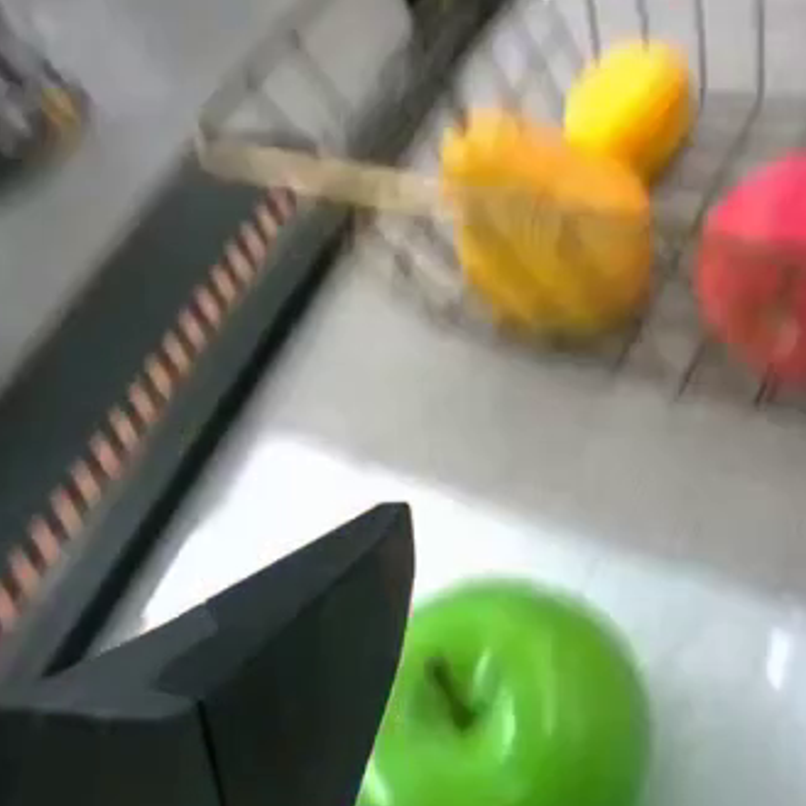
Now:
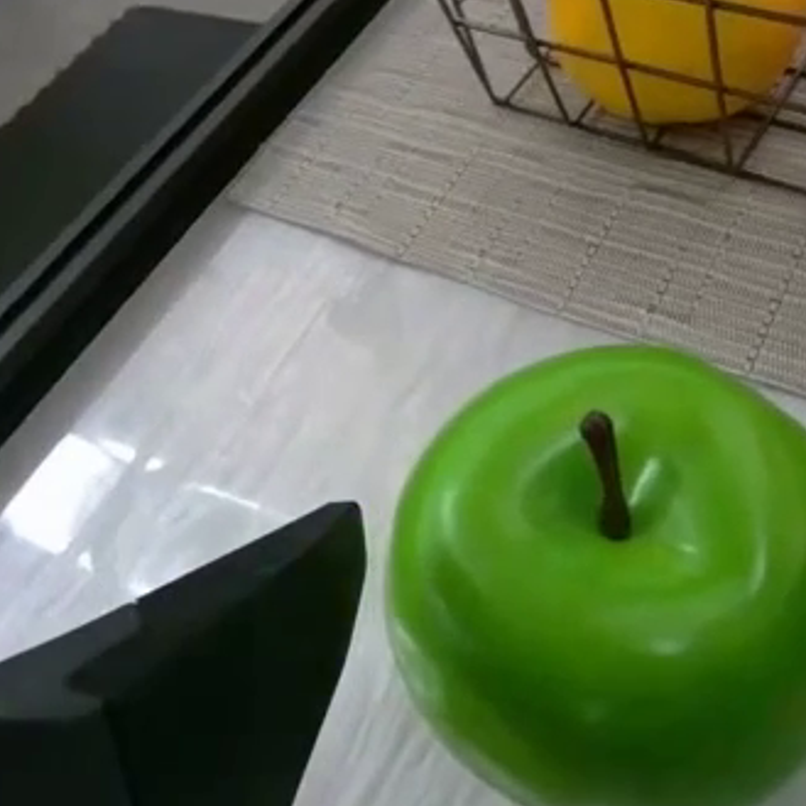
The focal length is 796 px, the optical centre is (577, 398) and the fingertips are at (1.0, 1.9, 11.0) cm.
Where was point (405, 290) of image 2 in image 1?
[380, 481]
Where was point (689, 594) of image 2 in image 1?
[509, 764]
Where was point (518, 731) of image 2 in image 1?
out of view
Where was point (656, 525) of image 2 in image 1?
[487, 717]
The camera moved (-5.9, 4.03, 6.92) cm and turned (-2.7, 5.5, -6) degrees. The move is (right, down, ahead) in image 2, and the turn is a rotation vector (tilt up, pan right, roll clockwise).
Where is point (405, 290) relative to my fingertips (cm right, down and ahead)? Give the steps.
Same point in image 1: (380, 481)
Lens distortion: small
Corrected for the turn = (380, 481) rotated by (2.7, -5.5, 6) degrees = (292, 420)
Parallax in y = 420 - 290 = 130 px
Pixels from centre = 420 - 398 = 22 px
Depth = (focal length × move down - pixels from centre × move ahead) / parallax = (796 × 4.03 - 22 × 6.92) / 130 = (3207.88 - 152.24) / 130 = 3055.64 / 130 = 23.5 cm
Right of the camera = (x - centre x) × depth / focal length = (405 - 577) × 23.5 / 796 = -5.1 cm
Down from the camera = (y - centre y) × depth / focal length = (290 - 398) × 23.5 / 796 = -3.2 cm
Offset = (right, down, depth) - fingertips = (-5.1, -3.2, 23.5) - (1.0, 1.9, 11.0) = (-6.1, -5.1, 12.5) cm
Between the fingers? no
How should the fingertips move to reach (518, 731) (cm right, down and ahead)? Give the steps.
Same point in image 1: out of view, so can't triangulate
Estimated depth ≈ 10.2 cm
Right of the camera = (x - centre x) × depth / focal length = (518 - 577) × 10.2 / 796 = -0.8 cm
Down from the camera = (y - centre y) × depth / focal length = (731 - 398) × 10.2 / 796 = 4.3 cm
Offset = (right, down, depth) - fingertips = (-0.8, 4.3, 10.2) - (1.0, 1.9, 11.0) = (-1.8, 2.4, -0.8) cm
Between the fingers? no
